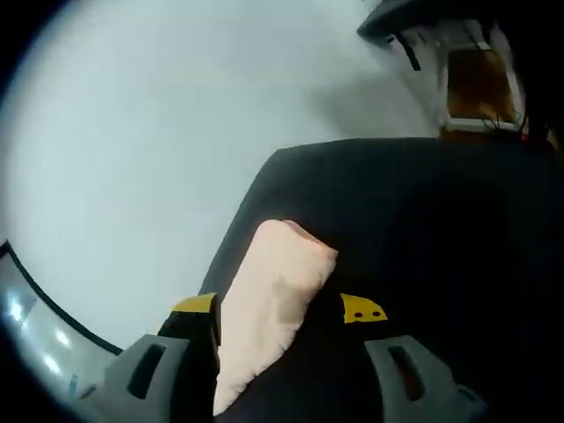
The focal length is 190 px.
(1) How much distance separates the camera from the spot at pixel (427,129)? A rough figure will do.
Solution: 723 mm
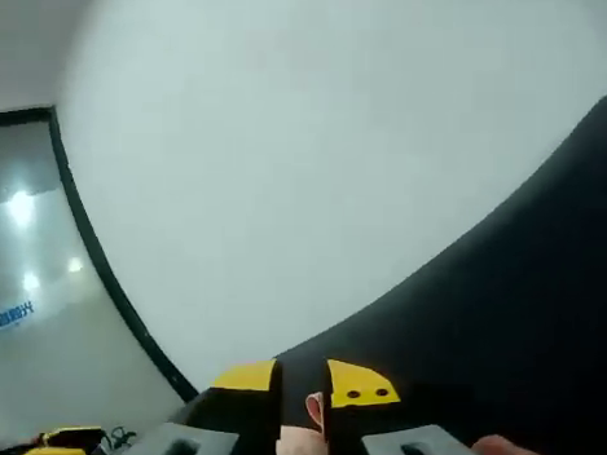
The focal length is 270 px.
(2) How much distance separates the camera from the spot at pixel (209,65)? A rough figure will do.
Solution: 441 mm
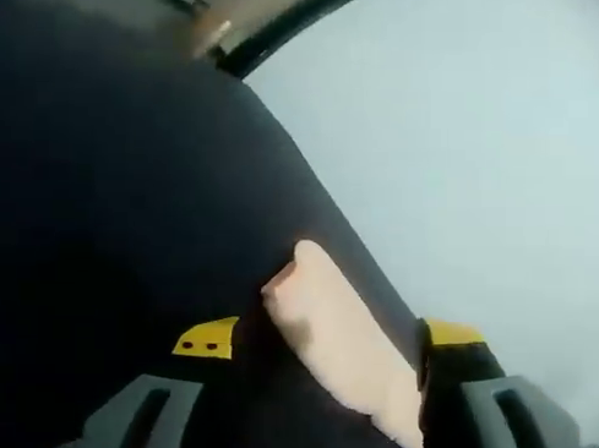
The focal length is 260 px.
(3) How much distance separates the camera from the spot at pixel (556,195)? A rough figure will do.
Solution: 459 mm
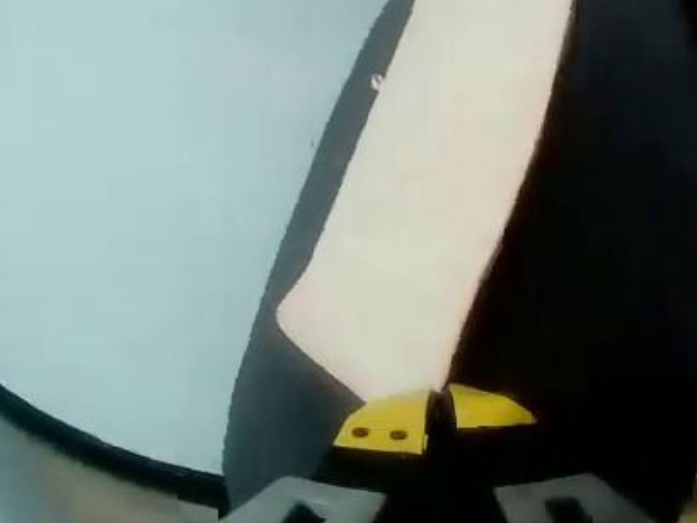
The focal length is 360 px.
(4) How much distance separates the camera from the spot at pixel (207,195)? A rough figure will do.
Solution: 678 mm
